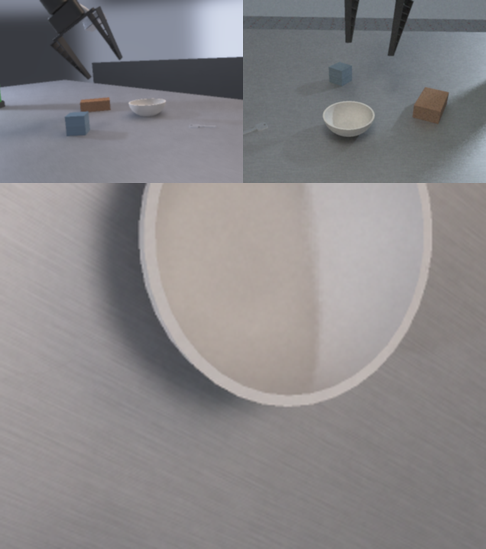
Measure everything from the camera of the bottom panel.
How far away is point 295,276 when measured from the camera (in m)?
0.255

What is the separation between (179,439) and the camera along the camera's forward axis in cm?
24.6

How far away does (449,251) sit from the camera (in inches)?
11.35

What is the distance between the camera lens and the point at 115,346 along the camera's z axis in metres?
0.234

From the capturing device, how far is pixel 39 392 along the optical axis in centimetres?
22.4

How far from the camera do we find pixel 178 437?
246mm
